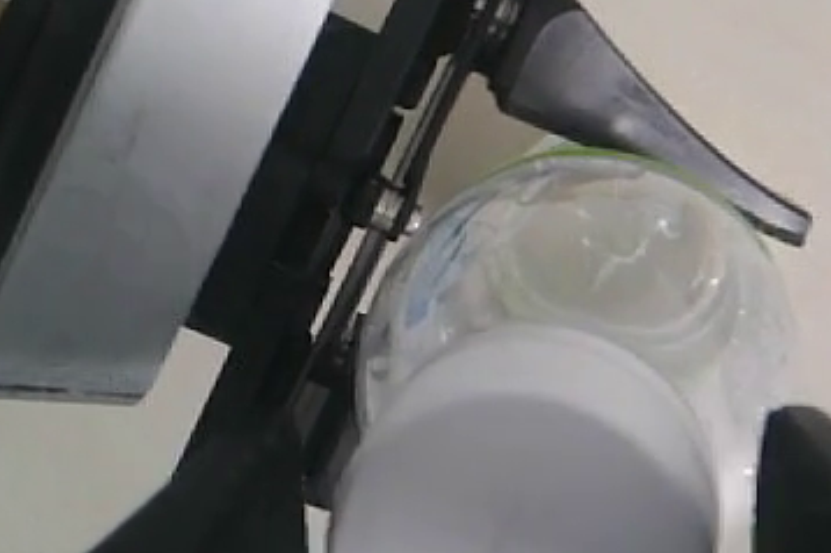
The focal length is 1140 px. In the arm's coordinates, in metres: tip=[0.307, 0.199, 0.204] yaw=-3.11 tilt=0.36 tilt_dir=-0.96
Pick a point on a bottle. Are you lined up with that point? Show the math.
Bottle: at (574, 347)
Going straight down, the gripper lands at: (535, 497)
Gap right in the image: about 0.004 m
Gap up in the image: about 0.016 m
Image right, in the arm's axes = (cos(yaw), sin(yaw)) = (cos(-3.11), sin(-3.11)) = (-1.000, -0.032)
Image up, in the arm's axes = (-sin(yaw), cos(yaw)) = (0.032, -1.000)
Move = gap right * image right + gap up * image up = 0.004 * (-1.000, -0.032) + 0.016 * (0.032, -1.000) = (-0.003, -0.016) m
New position = tip + move = (0.307, 0.199) + (-0.003, -0.016) = (0.304, 0.183) m
Length of the move = sqrt((-0.003)^2 + (-0.016)^2) = 0.016 m
Lined up (within 0.02 m)? 0.016 < 0.02, so yes
